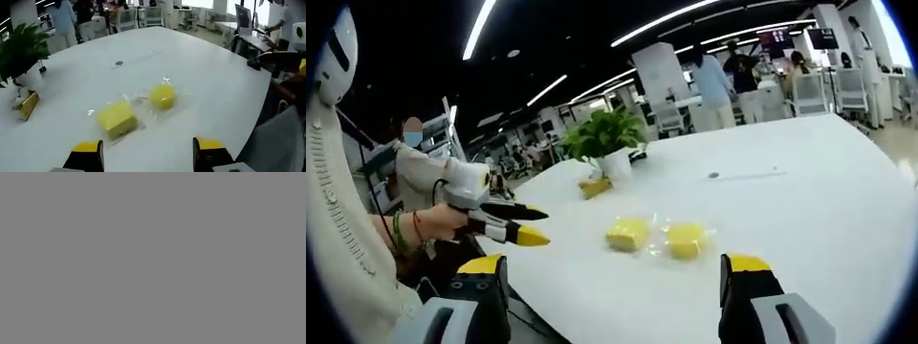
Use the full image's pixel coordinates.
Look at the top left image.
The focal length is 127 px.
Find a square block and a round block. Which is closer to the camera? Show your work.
Square block: at (117, 118), depth ≈ 29.5 cm
Round block: at (163, 96), depth ≈ 35.9 cm
Compare the depths: 29.5 < 35.9
Answer: square block
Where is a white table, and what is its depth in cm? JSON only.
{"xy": [151, 52], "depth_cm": 70.2}
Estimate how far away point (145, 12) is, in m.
2.934
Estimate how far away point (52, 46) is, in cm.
226.8
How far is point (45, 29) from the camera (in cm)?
357.0
